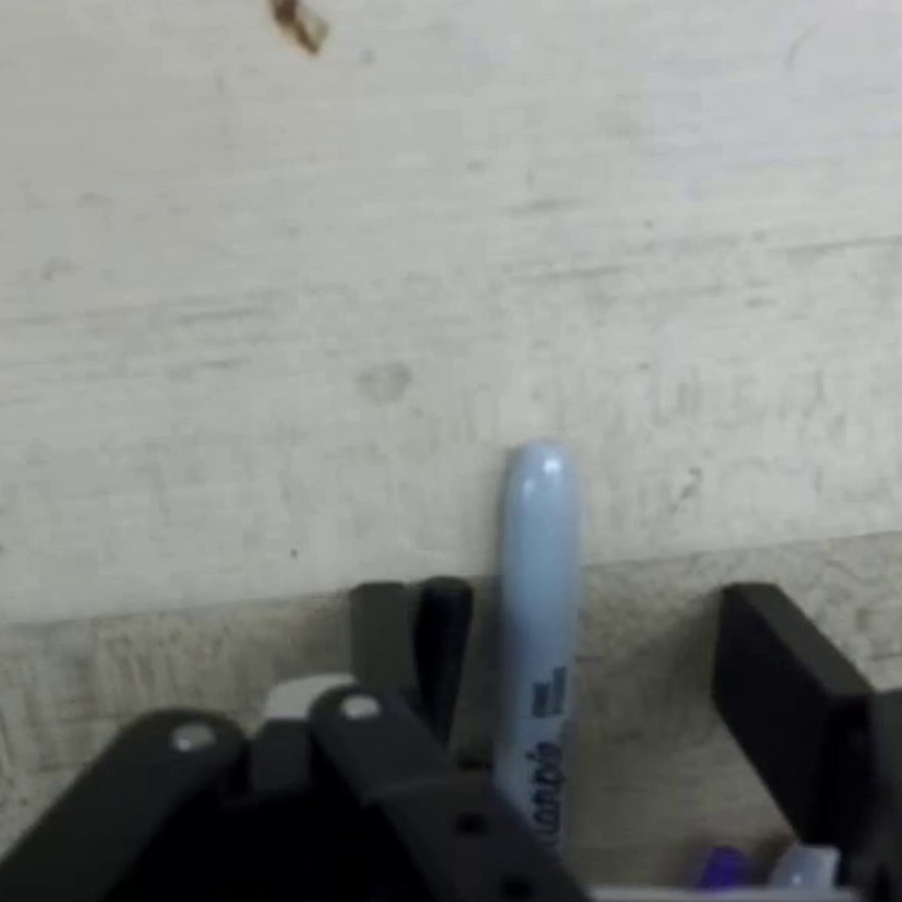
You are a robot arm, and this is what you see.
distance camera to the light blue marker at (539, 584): 0.160m
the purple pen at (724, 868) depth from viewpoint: 0.180m
